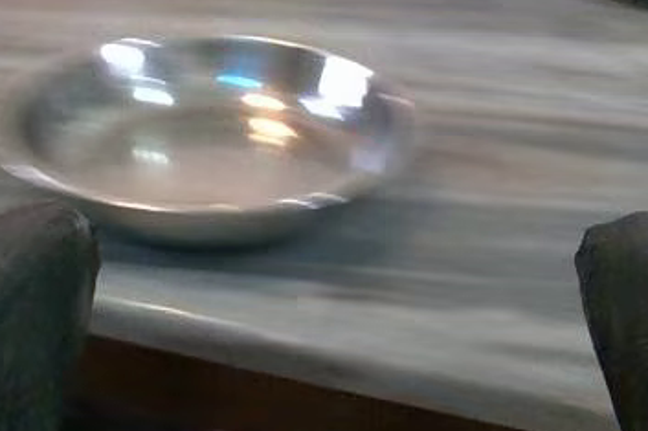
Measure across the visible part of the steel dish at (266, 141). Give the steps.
Physical size ≈ 15.0 cm
Edge pixels: (2, 141), (412, 141)
Size in the image = 412 − 2 = 410 px
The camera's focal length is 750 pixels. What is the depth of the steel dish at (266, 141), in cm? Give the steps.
Depth = focal length × physical size / size in the image = 750 × 15.0 / 410 = 27.4 cm
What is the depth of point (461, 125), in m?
0.342
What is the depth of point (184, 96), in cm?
31.7
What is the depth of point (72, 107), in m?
0.304
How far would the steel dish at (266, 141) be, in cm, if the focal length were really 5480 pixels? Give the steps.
Depth = focal length × physical size / size in the image = 5480 × 15.0 / 410 = 200.5 cm
